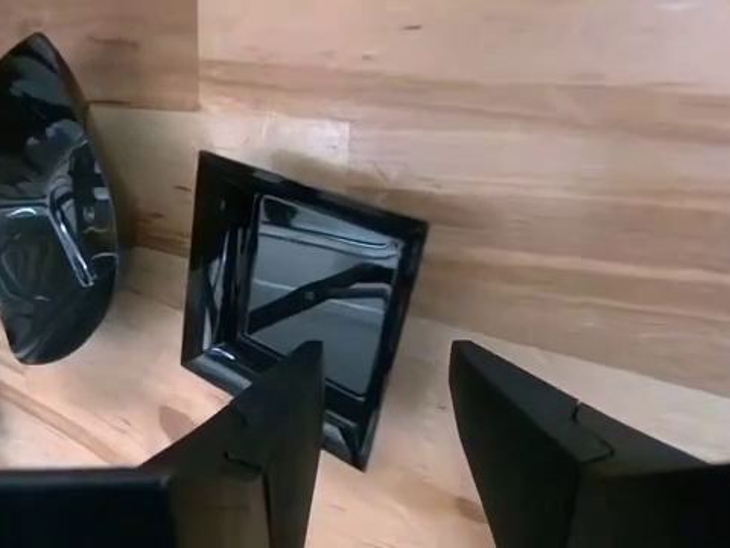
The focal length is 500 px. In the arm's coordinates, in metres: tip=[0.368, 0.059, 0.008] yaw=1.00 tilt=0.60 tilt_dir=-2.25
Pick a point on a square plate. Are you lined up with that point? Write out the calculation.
Square plate: at (307, 328)
Going straight down, the gripper lands at: (400, 354)
Error right in the picture ≈ -0.028 m
Error up in the picture ≈ 0.000 m
Picture right, in the arm's axes = (cos(yaw), sin(yaw)) = (cos(1.00), sin(1.00)) = (0.540, 0.841)
Picture up, in the arm's axes = (-sin(yaw), cos(yaw)) = (-0.841, 0.540)
Move = error right × picture right + error up × picture up = -0.028 × (0.540, 0.841) + 0.000 × (-0.841, 0.540) = (-0.015, -0.024) m
Target = tip + move = (0.368, 0.059) + (-0.015, -0.024) = (0.353, 0.035) m
Distance to move = √((-0.015)² + (-0.024)²) = 0.028 m
Lined up (within 0.02 m)? 0.028 ≥ 0.02, so no
